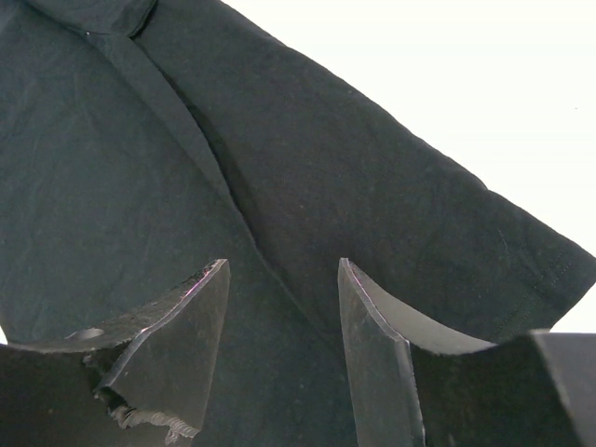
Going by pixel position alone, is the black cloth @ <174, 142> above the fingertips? Yes.
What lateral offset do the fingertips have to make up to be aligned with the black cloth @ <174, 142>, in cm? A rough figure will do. 10 centimetres left, roughly.
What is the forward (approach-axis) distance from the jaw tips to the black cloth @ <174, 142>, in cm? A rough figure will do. I'd say 17 centimetres.
